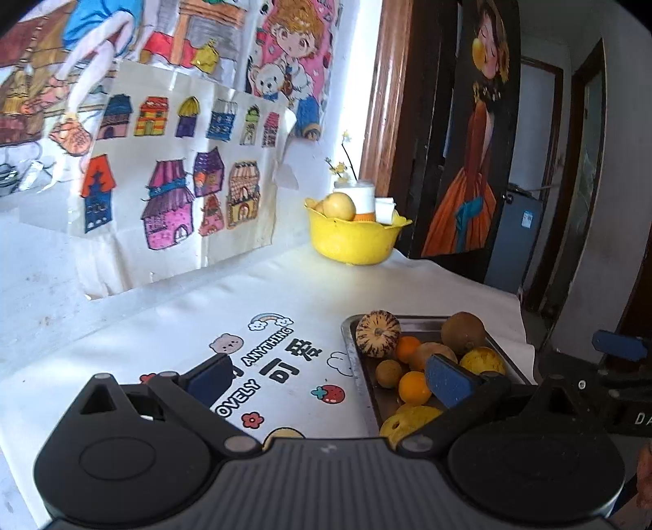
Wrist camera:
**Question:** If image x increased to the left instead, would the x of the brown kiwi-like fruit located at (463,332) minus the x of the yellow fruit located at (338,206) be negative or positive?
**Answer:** negative

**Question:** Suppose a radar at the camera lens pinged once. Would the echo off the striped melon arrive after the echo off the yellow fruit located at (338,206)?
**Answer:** no

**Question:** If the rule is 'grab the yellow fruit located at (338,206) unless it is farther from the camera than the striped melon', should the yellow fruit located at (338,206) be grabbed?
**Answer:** no

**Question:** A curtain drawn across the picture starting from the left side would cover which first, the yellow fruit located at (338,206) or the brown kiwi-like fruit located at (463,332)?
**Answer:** the yellow fruit

